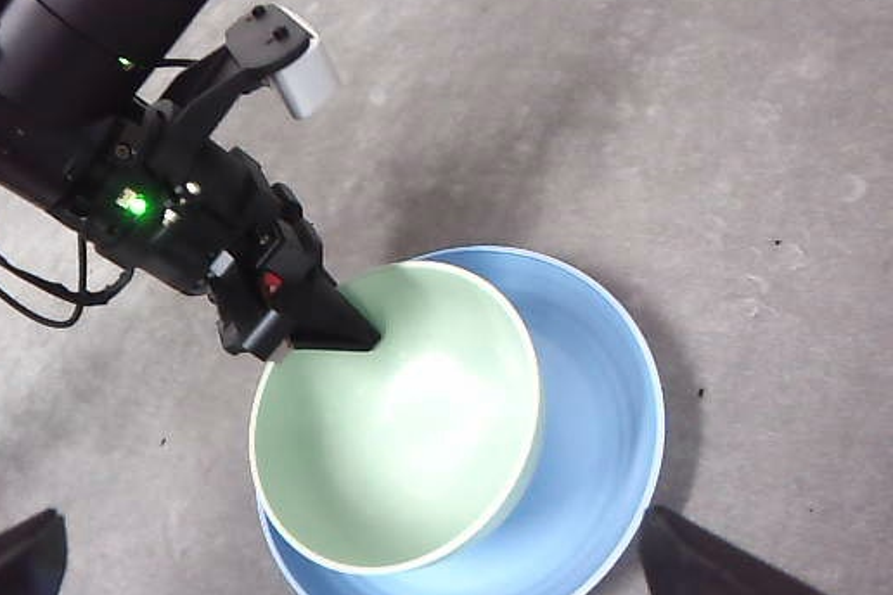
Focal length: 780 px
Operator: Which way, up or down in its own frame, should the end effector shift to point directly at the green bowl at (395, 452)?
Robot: You'd move down.
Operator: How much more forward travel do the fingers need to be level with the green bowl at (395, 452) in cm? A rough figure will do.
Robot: Approx. 23 cm.
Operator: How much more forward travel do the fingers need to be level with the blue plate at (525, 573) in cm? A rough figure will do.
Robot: Approx. 17 cm.
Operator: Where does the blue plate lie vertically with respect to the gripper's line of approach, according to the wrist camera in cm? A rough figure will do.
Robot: Nudge it 14 cm down.
